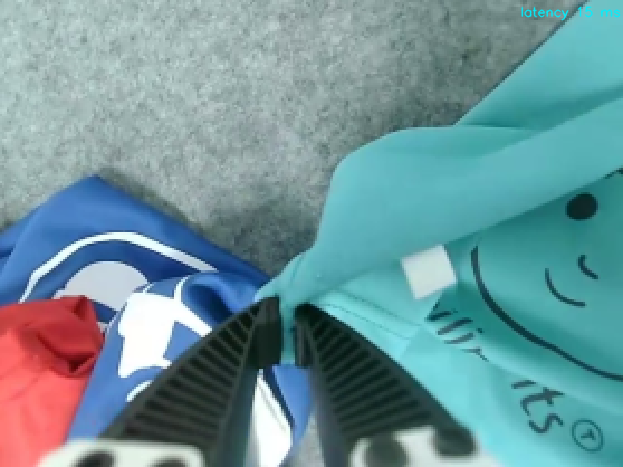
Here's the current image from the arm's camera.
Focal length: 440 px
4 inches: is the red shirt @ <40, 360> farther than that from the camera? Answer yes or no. Yes
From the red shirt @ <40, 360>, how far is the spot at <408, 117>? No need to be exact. 7 inches
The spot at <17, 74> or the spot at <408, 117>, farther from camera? The spot at <17, 74>
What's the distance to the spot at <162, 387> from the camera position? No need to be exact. 4 inches
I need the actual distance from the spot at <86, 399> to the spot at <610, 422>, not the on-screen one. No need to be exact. 7 inches
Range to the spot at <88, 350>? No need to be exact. 6 inches
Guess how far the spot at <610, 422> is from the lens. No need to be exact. 6 inches
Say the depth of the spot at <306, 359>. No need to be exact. 5 inches
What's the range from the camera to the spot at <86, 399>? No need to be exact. 6 inches
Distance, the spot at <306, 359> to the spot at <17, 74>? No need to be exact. 10 inches
